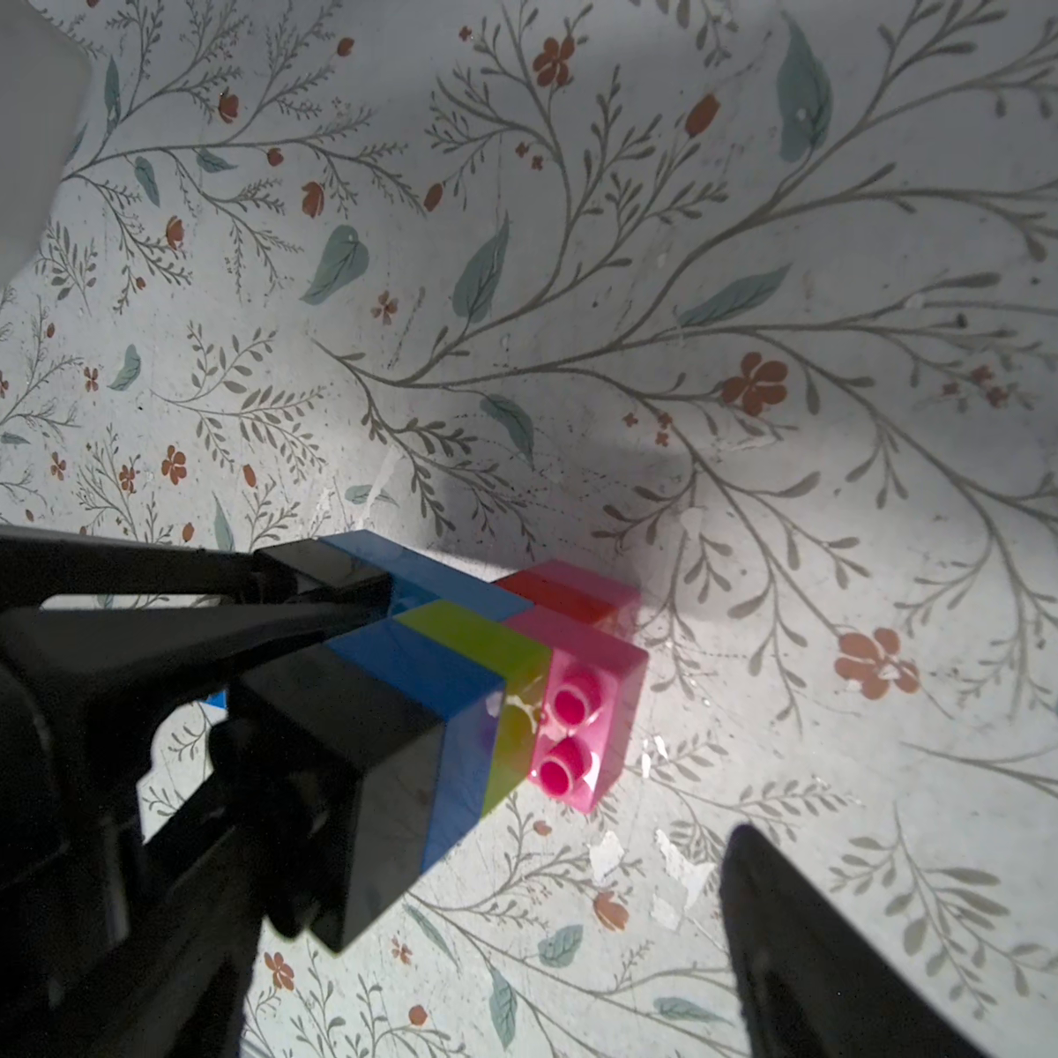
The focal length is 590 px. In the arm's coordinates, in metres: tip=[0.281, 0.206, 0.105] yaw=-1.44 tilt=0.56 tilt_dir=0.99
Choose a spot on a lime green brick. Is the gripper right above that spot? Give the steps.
Lime green brick: pixel (513, 651)
Spot straight below the gripper: (578, 754)
Error right in the image ≈ -0.011 m
Error up in the image ≈ 0.022 m
Image right, in the arm's axes = (cos(yaw), sin(yaw)) = (cos(-1.44), sin(-1.44)) = (0.130, -0.991)
Image up, in the arm's axes = (-sin(yaw), cos(yaw)) = (0.991, 0.130)
Move = error right * image right + error up * image up = -0.011 * (0.130, -0.991) + 0.022 * (0.991, 0.130) = (0.020, 0.014) m
Target = tip + move = (0.281, 0.206) + (0.020, 0.014) = (0.301, 0.220) m
Length of the move = sqrt(0.020^2 + 0.014^2) = 0.024 m
Lined up (within 0.02 m)? 0.024 >= 0.02, so no
